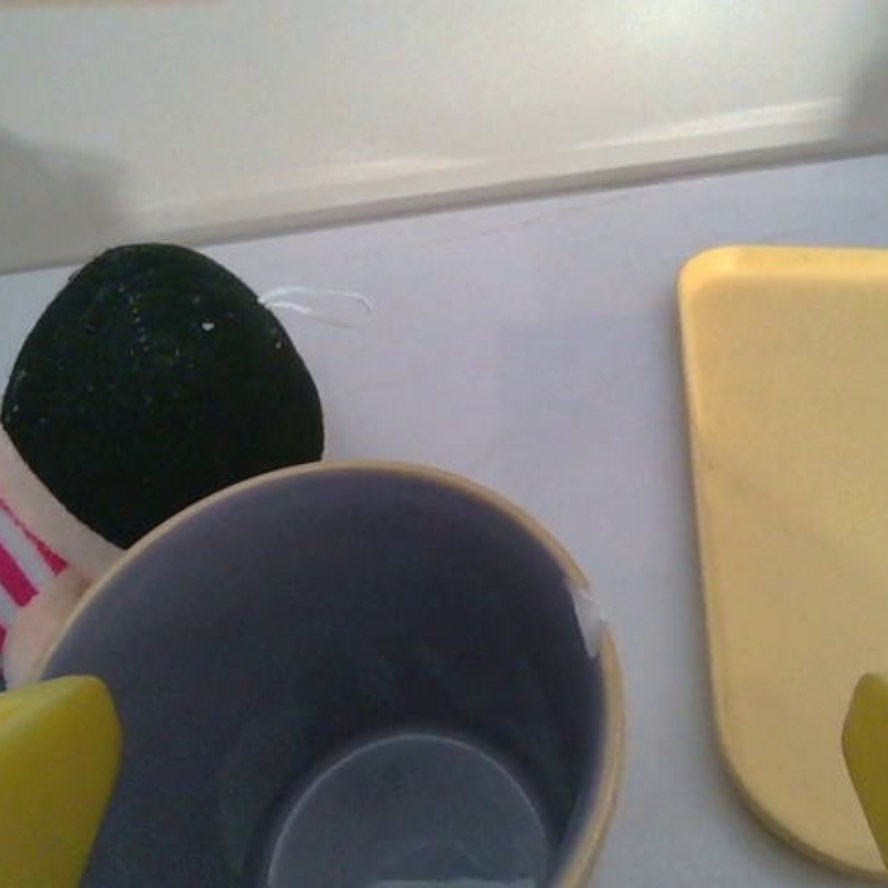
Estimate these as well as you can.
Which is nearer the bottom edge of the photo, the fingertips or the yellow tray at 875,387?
The fingertips.
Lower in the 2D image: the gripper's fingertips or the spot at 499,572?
The gripper's fingertips.
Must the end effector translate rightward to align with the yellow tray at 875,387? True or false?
True.
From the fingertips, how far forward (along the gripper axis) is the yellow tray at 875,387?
Roughly 206 mm.
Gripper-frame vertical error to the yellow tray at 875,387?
Down by 35 mm.
